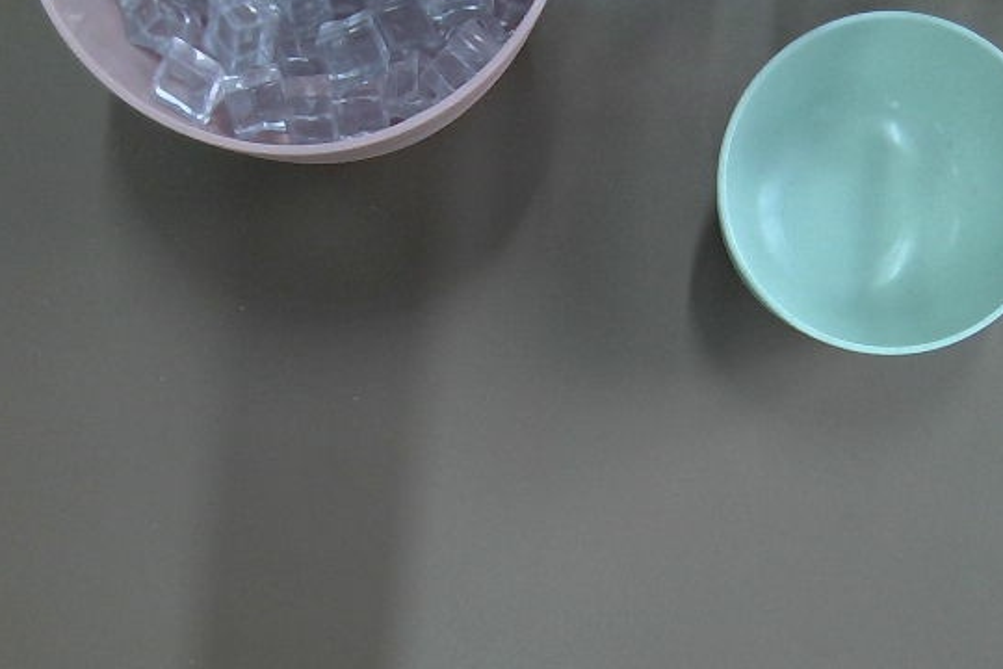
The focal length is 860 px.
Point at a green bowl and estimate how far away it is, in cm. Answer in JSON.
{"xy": [890, 160], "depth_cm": 38.6}
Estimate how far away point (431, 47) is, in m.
0.337
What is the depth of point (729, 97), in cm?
39.7
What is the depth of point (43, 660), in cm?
39.8
